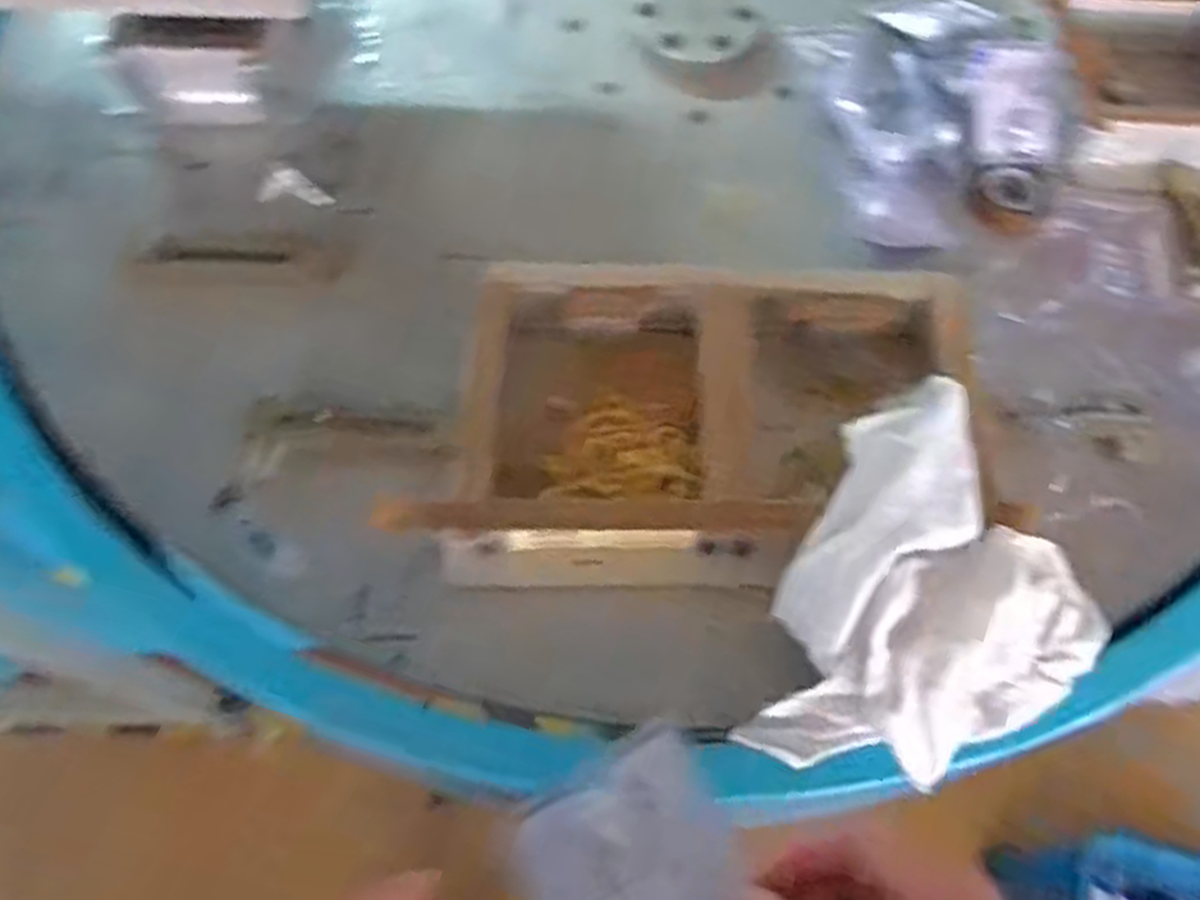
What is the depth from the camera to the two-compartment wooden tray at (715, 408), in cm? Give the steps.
Edge pixels: (460, 391), (978, 391)
True size parallel to the image plane ≈ 34.4 cm
Size in the image = 978 − 460 = 518 px
Focal length ≈ 950 px
Distance from the camera = focal length × true size / size in the image = 950 × 34.4 / 518 = 63.1 cm
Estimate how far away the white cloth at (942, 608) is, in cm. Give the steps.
Edge pixels: (731, 738), (1052, 542)
True size parallel to the image plane ≈ 21.9 cm
Size in the image = √((1052 − 731)² + (738 − 542)²) = 376 px
Distance from the camera = focal length × true size / size in the image = 950 × 21.9 / 376 = 55.3 cm
